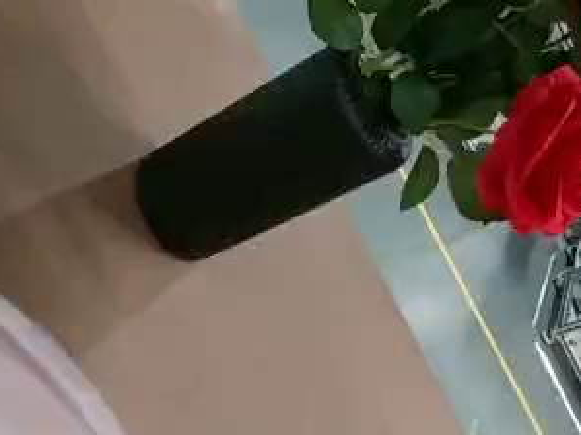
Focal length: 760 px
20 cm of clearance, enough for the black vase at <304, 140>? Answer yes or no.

Yes.

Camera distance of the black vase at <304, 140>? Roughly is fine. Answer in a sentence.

Measured from the camera, the black vase at <304, 140> is 0.49 m away.

